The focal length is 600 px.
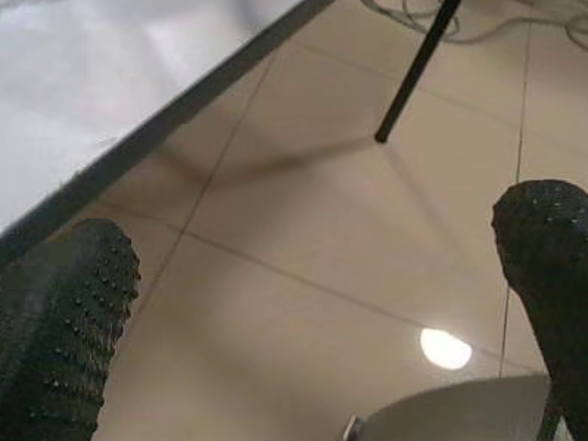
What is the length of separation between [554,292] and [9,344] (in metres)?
0.071

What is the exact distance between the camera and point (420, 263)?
1.024 meters

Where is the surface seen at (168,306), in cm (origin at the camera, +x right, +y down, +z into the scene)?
(-18.0, 12.3, 86.8)

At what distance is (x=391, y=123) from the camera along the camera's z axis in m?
1.121

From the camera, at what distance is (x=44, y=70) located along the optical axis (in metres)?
0.175

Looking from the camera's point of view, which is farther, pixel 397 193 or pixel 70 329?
pixel 397 193

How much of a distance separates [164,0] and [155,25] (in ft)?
0.041

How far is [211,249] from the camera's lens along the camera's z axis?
36.63 inches

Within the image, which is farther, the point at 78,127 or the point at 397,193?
the point at 397,193

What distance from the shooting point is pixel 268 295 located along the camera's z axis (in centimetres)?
91.6

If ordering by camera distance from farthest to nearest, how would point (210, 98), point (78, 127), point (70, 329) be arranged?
point (210, 98) → point (78, 127) → point (70, 329)

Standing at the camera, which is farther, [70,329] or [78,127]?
[78,127]

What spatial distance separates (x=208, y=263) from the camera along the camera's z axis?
0.917m

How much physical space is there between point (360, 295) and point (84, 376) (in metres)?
0.896

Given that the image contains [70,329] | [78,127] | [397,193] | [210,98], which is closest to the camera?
[70,329]

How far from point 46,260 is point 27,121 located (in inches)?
3.90

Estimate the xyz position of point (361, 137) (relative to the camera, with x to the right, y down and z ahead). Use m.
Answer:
(0.128, -0.156, 1.143)

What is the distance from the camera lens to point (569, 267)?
0.276 feet

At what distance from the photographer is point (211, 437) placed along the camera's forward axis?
0.799m

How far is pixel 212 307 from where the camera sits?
88.5 cm

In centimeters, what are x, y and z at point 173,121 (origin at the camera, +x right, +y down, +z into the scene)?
(-3.8, -3.1, 19.0)

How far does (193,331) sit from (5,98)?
72.4 centimetres

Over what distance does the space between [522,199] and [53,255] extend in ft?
0.233
